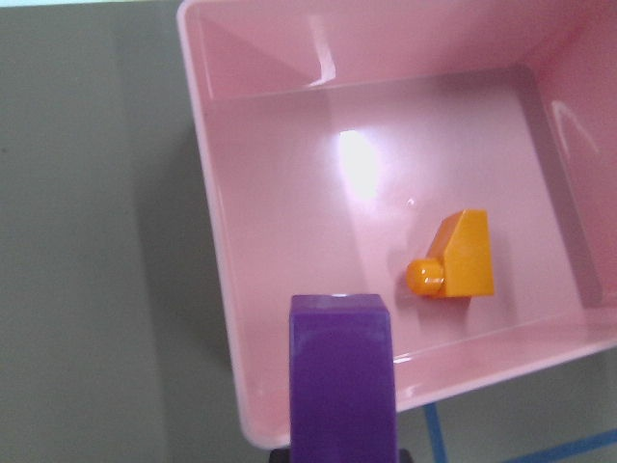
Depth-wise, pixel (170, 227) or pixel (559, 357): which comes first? pixel (559, 357)
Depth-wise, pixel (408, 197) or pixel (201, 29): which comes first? pixel (201, 29)
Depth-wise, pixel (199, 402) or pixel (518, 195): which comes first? pixel (199, 402)
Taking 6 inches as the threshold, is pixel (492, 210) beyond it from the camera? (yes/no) Yes.
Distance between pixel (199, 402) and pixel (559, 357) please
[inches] 9.0
